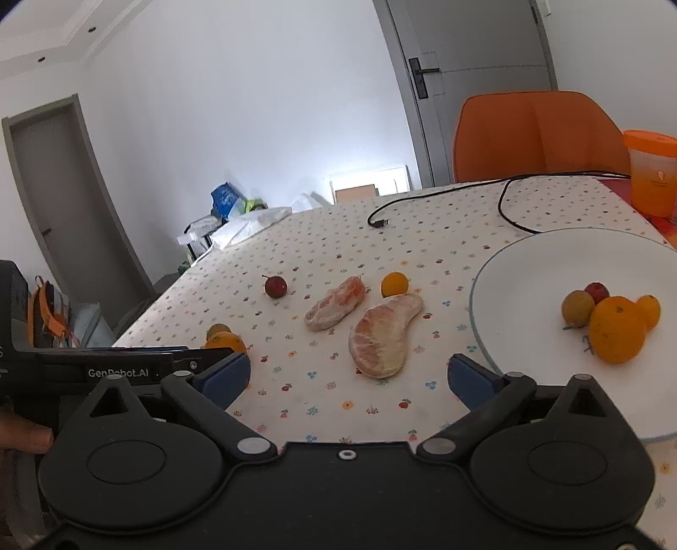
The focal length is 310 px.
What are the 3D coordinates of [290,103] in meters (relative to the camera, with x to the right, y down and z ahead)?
(-0.339, -1.024, 1.615)

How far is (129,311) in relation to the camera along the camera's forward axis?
7.433 ft

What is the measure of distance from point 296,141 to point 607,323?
186.8 cm

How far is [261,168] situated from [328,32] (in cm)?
95.0

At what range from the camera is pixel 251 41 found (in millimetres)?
1420

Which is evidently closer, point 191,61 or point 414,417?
point 414,417

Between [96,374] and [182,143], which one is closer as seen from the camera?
[96,374]

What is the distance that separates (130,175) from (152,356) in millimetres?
2755

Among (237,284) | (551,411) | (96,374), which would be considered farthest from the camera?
(237,284)

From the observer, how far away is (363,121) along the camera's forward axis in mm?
1598

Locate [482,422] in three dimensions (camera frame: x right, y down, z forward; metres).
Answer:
(0.031, 0.033, 0.063)

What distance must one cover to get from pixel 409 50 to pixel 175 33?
62.15 inches

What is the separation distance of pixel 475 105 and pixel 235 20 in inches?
66.62

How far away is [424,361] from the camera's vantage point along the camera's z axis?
211 mm

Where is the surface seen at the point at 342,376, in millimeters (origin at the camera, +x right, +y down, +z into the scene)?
(-4, 70, 220)

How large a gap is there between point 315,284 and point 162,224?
8.236 feet

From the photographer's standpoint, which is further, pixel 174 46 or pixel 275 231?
pixel 174 46

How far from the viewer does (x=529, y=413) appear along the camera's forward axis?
0.07 m

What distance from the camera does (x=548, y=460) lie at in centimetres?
4.5

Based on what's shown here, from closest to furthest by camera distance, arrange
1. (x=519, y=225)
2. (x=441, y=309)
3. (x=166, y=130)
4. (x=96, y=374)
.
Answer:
(x=96, y=374) → (x=441, y=309) → (x=519, y=225) → (x=166, y=130)

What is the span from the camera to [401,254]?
0.36m

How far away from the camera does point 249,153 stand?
1835 millimetres

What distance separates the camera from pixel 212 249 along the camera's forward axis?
0.58 meters
